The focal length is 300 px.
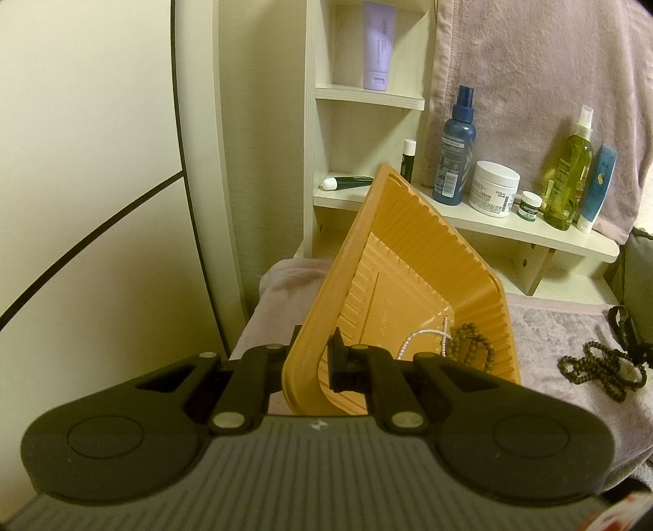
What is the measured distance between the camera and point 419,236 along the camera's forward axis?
12.24 inches

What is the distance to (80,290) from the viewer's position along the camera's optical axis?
267mm

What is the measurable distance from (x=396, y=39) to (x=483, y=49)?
0.113m

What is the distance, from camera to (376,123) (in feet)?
1.250

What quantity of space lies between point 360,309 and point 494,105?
321 mm

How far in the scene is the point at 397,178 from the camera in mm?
288

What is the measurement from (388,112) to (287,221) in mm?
235

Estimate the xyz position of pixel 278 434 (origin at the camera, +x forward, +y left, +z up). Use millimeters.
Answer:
(57, 9, -37)

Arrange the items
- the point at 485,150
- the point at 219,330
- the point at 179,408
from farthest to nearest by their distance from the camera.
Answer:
the point at 219,330 > the point at 485,150 > the point at 179,408

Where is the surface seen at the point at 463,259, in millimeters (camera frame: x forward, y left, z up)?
(317, -161, 3)

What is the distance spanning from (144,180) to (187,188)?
3.66 inches

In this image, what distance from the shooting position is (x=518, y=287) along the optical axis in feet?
1.310

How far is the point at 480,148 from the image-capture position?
0.354 m

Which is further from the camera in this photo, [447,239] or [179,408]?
[447,239]

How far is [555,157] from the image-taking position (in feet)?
1.082

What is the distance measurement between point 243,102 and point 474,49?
0.324 metres

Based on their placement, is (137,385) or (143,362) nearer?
(137,385)

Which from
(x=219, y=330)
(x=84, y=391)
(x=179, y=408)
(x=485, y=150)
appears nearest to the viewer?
(x=179, y=408)

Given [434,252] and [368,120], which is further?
[368,120]

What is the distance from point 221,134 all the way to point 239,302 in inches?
12.56

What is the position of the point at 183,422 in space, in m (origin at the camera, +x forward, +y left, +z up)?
(0.057, 0.031, -0.036)

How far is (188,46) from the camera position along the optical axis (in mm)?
301

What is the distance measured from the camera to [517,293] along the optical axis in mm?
398
